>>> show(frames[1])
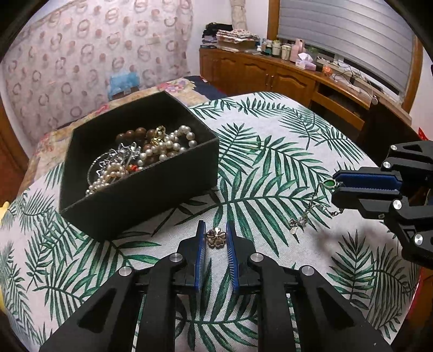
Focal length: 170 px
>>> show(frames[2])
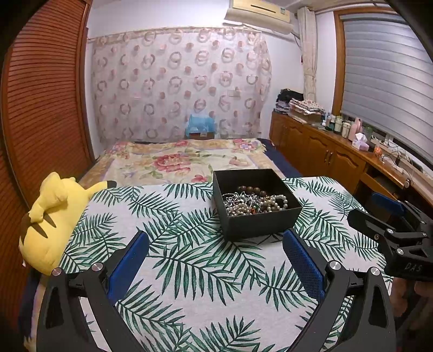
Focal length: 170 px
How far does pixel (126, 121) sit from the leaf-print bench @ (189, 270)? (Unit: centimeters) 212.6
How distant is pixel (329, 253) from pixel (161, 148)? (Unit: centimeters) 134.2
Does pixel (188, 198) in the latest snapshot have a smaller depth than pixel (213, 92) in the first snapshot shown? Yep.
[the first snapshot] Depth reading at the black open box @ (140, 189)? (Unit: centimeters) 10.6
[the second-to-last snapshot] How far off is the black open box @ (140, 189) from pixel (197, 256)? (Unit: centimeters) 5.9
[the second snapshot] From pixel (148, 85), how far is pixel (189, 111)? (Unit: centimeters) 63.1
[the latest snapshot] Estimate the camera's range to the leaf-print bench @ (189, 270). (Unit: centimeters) 20.9
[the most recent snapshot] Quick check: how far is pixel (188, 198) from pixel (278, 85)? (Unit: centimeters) 226.7
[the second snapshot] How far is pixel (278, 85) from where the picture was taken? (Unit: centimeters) 188.6
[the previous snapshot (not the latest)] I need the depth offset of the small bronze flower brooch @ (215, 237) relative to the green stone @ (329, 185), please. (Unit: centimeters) 2.5
